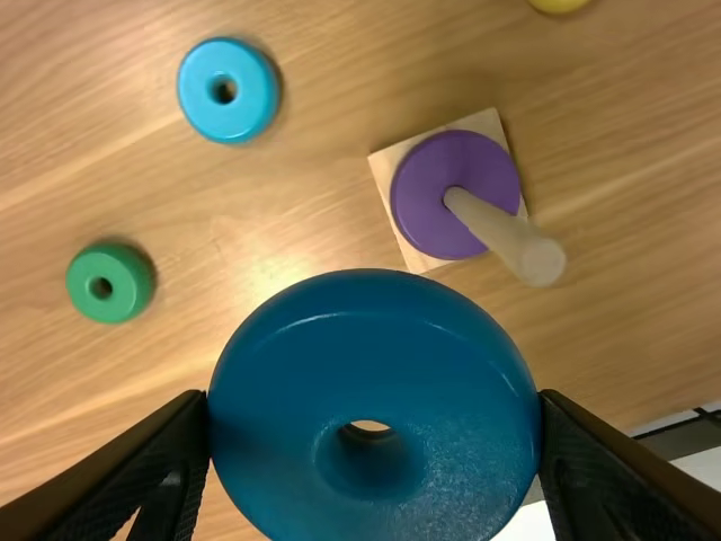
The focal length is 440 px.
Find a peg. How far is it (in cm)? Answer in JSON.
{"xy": [507, 236], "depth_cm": 13.6}
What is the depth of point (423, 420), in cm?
8.0
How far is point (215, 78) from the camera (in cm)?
26.8
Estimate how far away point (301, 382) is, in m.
0.080
